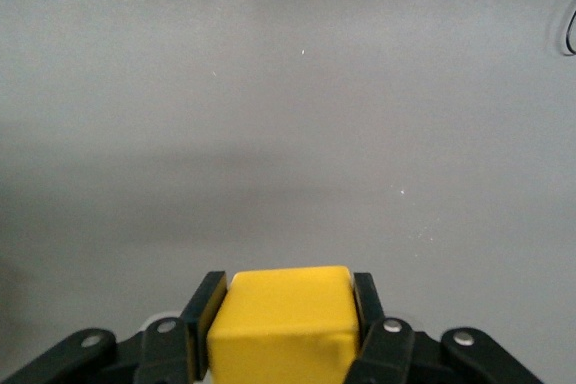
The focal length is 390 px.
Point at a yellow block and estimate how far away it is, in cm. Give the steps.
Pixel: (282, 339)
Edges: (209, 332), (357, 332)
Size in the image = 357 - 209 = 148 px
Actual size ≈ 4.7 cm
Depth = focal length × actual size / size in the image = 390 × 4.7 / 148 = 12.4 cm
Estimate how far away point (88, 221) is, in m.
0.583
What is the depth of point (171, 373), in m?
0.087
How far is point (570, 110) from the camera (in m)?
0.504
